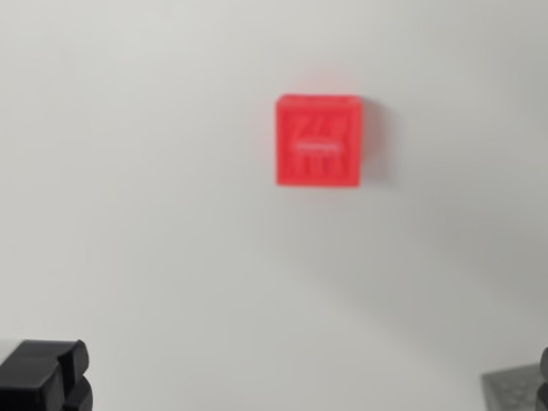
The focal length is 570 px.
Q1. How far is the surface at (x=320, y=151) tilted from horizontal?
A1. About 3°

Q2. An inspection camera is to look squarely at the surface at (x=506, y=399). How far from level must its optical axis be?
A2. About 0°

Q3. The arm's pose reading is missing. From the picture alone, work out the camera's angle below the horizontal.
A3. About 74°

